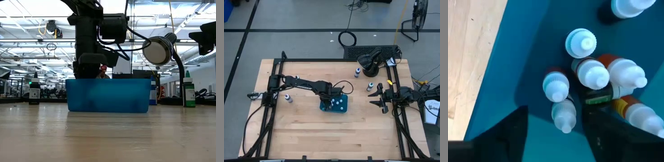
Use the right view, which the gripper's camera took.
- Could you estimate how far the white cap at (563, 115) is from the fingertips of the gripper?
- That's about 16 millimeters.
